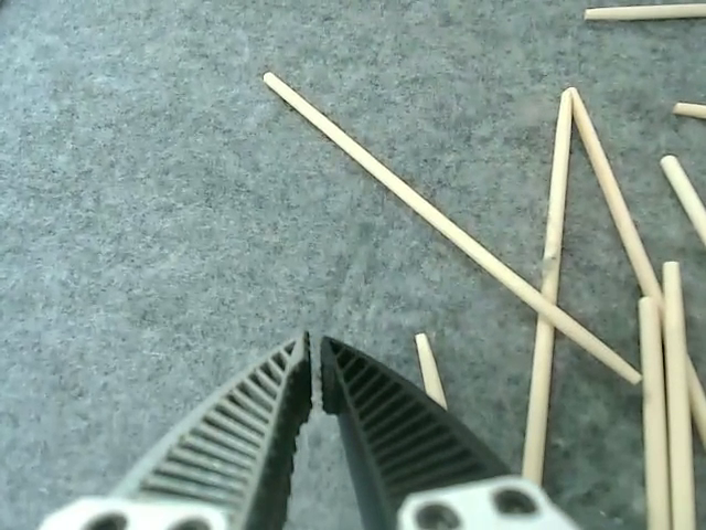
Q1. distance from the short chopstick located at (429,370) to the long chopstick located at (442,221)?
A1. Best guess: 5.6 centimeters.

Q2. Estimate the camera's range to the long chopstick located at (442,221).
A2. Close to 18.9 centimeters.

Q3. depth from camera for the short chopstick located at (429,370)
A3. It's 17.0 centimeters away.

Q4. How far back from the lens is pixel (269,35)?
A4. I'd estimate 24.2 centimeters.

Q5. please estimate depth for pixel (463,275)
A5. It's 18.4 centimeters away.

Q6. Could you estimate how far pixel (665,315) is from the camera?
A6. Estimated at 16.7 centimeters.

